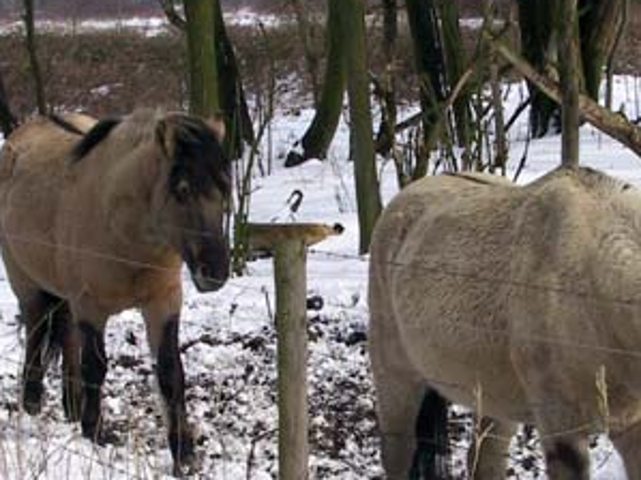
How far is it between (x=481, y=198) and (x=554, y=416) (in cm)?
122

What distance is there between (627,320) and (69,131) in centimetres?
513

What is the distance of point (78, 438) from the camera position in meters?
7.49

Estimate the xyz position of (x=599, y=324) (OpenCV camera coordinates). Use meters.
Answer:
(1.03, 0.31, 4.87)

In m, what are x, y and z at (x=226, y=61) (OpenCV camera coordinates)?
(-1.21, -2.31, 17.49)

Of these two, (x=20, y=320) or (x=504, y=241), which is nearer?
(x=504, y=241)

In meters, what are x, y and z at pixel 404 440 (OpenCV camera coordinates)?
(0.39, 0.93, 6.13)

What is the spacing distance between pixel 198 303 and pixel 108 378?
64.4 inches

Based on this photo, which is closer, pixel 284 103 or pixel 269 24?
pixel 284 103

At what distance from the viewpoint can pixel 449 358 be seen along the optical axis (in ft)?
18.1

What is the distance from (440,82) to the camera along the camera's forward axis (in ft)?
48.4

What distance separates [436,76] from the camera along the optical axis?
15136 millimetres

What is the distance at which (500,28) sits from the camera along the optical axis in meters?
11.4

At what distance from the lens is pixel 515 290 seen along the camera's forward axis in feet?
17.0

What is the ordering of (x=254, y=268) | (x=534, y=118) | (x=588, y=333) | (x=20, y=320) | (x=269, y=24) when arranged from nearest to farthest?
(x=588, y=333) → (x=20, y=320) → (x=254, y=268) → (x=534, y=118) → (x=269, y=24)

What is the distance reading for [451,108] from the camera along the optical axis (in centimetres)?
1164

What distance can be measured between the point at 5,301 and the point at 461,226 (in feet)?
20.0

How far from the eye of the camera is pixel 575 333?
16.1 feet

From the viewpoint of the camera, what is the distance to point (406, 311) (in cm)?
577

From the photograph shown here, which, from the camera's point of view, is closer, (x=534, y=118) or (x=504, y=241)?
(x=504, y=241)

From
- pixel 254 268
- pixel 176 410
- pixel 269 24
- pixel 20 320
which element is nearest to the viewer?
pixel 176 410

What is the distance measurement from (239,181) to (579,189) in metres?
7.92

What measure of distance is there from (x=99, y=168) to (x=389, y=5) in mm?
8686
